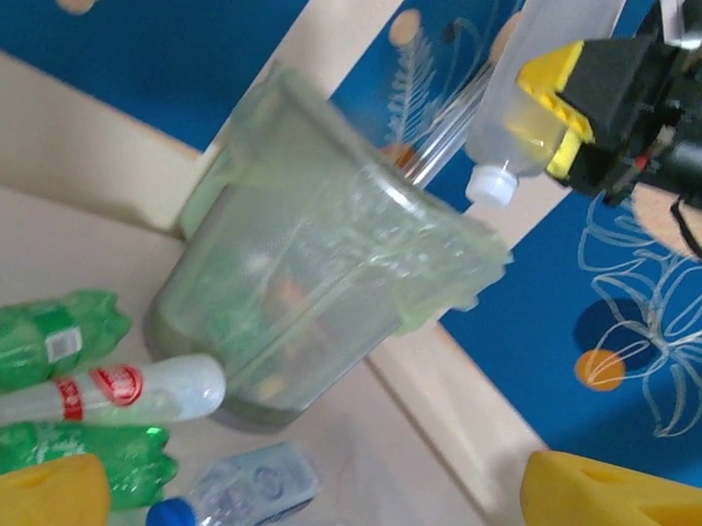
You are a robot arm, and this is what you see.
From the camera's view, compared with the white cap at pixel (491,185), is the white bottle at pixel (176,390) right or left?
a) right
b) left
b
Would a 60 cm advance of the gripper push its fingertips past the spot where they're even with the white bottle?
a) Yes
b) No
a
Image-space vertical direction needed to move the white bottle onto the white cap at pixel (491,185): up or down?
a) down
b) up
b
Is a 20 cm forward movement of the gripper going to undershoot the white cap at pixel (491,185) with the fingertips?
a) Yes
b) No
a
